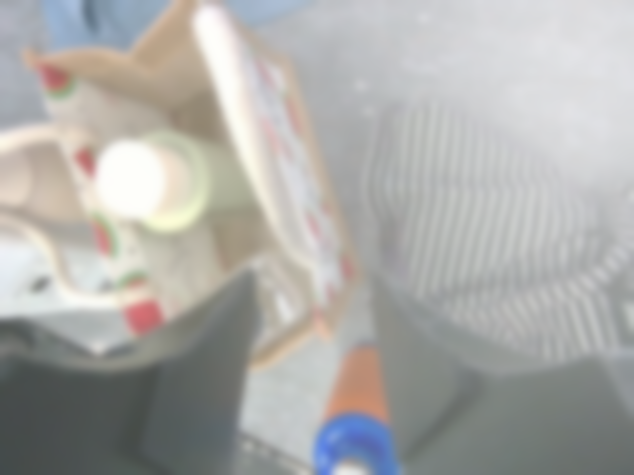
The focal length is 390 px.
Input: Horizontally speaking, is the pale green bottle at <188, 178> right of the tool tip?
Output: no
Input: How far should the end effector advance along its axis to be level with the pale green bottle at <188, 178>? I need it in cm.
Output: 10.4
